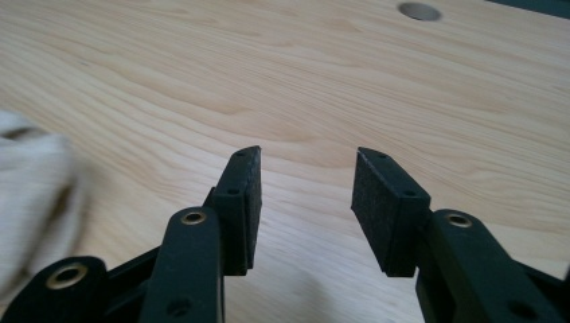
Q1. What is the range offset of pixel (476, 133) behind pixel (425, 224), in centimeters?
A1. 12.8 centimetres.

Q2. Looking at this photo, what's the depth of pixel (121, 256), in centimeters?
A2. 13.2 centimetres.

Q3. In this picture, how far from the camera is the cloth near (32, 195), in centimeters?
A3. 13.4 centimetres.

